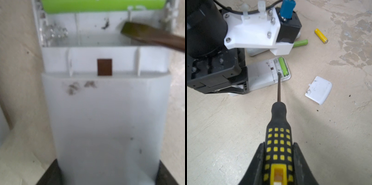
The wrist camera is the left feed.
Question: Can you tell how far the spot at pixel (37, 147) is from the camera?
Answer: 4.0 in

Question: The spot at pixel (37, 147) from the spot at pixel (106, 65), distance?
Answer: 2.8 in

Question: Figure out whether the spot at pixel (109, 69) or the spot at pixel (117, 183) is nearer the camera.
Answer: The spot at pixel (109, 69)

Question: Give me the range from the camera to the spot at pixel (9, 52).
Answer: 3.0 in

Question: Which is nearest the camera out of the spot at pixel (36, 82) and the spot at pixel (106, 65)?
Answer: The spot at pixel (106, 65)

